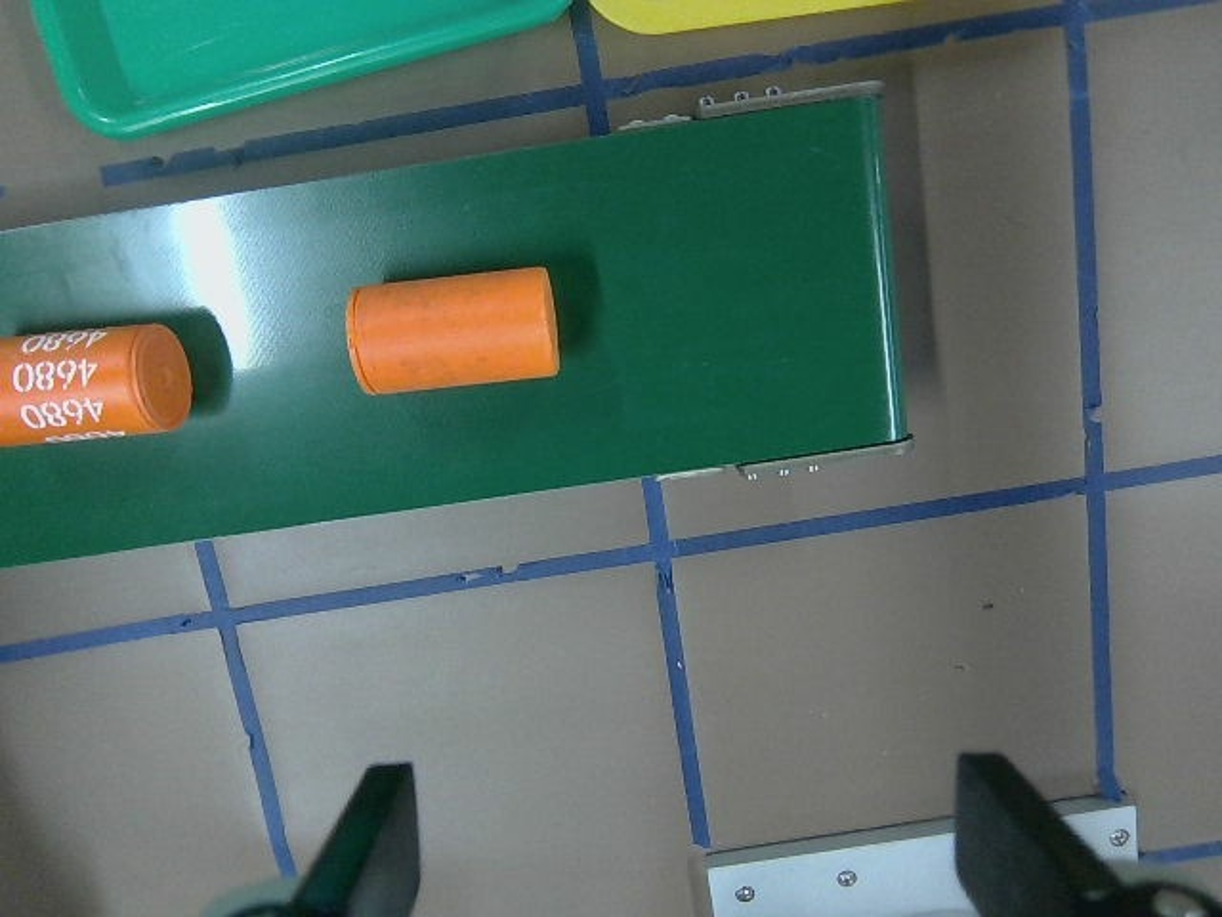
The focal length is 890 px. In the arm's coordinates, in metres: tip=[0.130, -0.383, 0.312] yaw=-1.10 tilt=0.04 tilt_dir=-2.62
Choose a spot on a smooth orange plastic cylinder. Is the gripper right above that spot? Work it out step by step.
Smooth orange plastic cylinder: at (472, 329)
Going straight down, the gripper lands at: (637, 478)
Error right in the picture ≈ -0.067 m
Error up in the picture ≈ 0.081 m
Picture right, in the arm's axes = (cos(yaw), sin(yaw)) = (cos(-1.10), sin(-1.10)) = (0.454, -0.891)
Picture up, in the arm's axes = (-sin(yaw), cos(yaw)) = (0.891, 0.454)
Move = error right * picture right + error up * picture up = -0.067 * (0.454, -0.891) + 0.081 * (0.891, 0.454) = (0.042, 0.096) m
Target = tip + move = (0.130, -0.383) + (0.042, 0.096) = (0.172, -0.287) m
Length of the move = sqrt(0.042^2 + 0.096^2) = 0.105 m
Lined up (within 0.02 m)? 0.105 >= 0.02, so no
